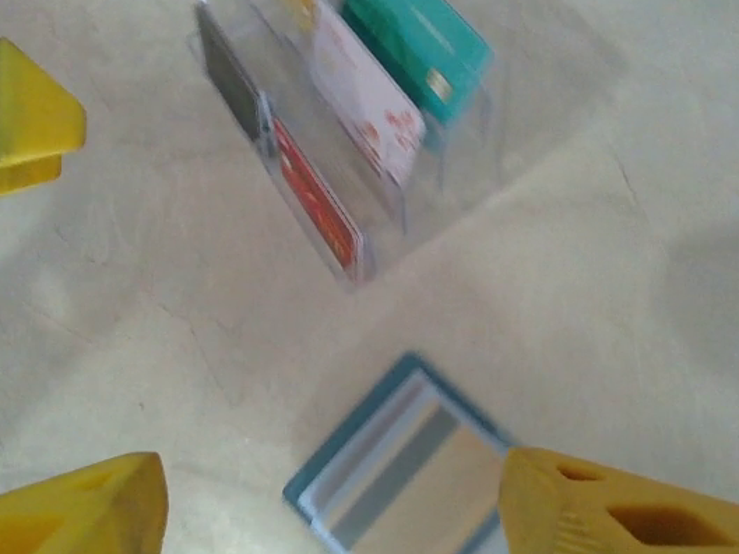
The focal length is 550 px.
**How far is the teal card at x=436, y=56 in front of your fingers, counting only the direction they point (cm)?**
approximately 17 cm

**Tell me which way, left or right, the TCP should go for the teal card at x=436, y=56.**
right

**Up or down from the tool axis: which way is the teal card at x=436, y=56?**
up

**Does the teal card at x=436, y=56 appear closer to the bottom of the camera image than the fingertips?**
no

